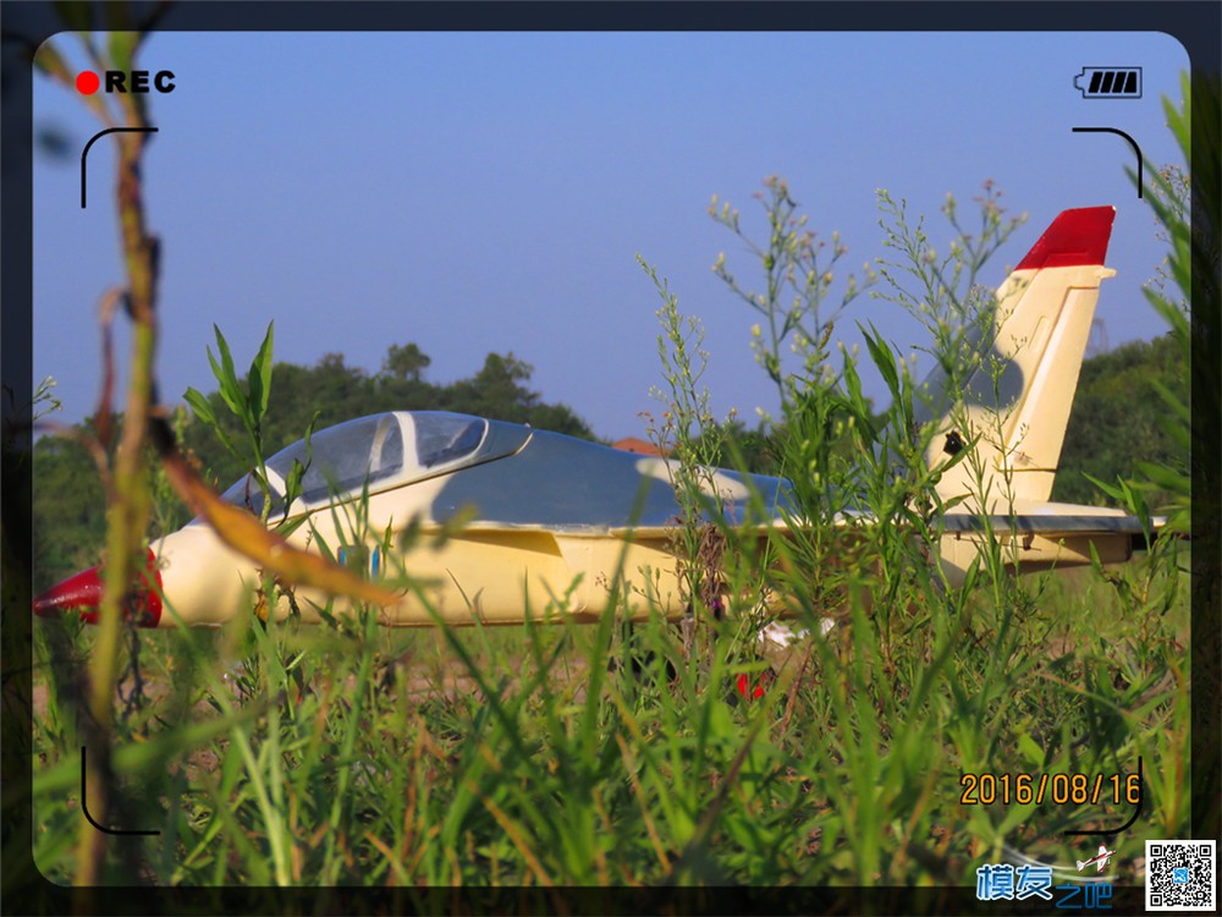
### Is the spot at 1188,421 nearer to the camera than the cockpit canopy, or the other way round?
The spot at 1188,421

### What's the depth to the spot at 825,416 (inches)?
39.9 inches

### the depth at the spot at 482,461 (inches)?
69.3 inches

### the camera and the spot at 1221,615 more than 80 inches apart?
No

